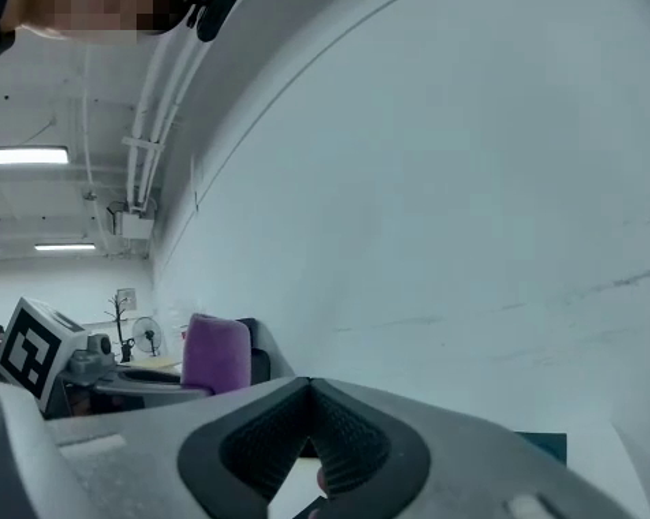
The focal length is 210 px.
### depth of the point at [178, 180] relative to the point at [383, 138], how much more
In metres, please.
1.48 m.

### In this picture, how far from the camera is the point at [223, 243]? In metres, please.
1.20 m.

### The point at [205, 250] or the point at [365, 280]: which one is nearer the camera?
The point at [365, 280].

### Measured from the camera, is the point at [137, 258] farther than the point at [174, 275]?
Yes.

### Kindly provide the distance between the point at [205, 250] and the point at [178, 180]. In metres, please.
1.32 m.

